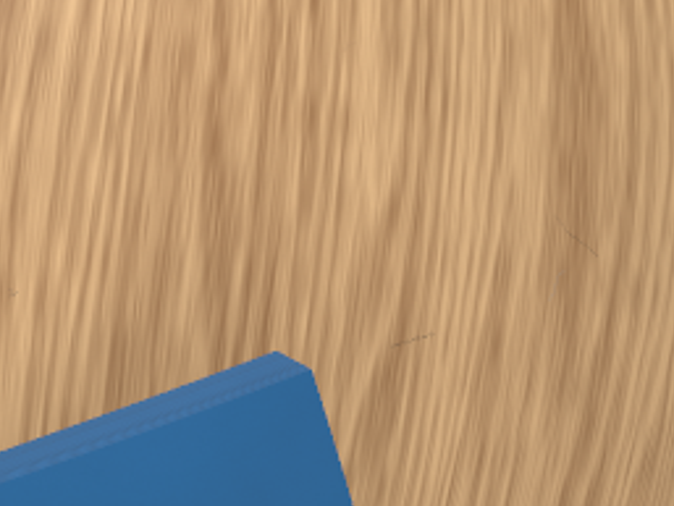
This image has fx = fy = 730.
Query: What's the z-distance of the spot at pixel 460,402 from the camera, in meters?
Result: 0.201 meters
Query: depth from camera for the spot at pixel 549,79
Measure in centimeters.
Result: 21.2 centimeters
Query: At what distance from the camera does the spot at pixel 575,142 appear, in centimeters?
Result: 21.4 centimeters
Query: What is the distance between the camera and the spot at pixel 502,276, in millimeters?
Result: 205 millimeters
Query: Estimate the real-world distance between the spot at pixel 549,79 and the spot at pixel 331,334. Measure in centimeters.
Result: 10.1 centimeters
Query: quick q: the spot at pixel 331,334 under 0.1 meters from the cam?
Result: No
